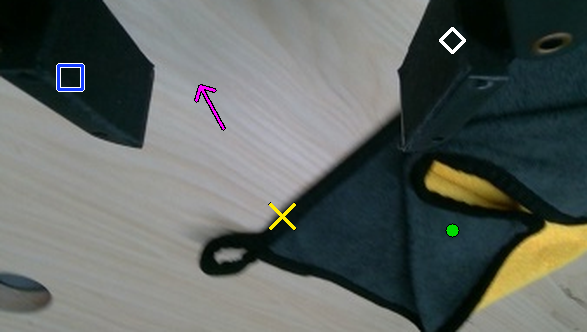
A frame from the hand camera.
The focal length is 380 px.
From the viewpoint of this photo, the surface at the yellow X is 0.240 meters away.
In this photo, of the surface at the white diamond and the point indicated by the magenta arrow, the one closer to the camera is the surface at the white diamond.
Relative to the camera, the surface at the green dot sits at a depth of 0.248 meters.
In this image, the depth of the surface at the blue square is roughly 0.074 meters.
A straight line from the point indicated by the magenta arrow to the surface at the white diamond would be 0.137 meters long.
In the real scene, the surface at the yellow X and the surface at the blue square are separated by 0.176 meters, point to point.
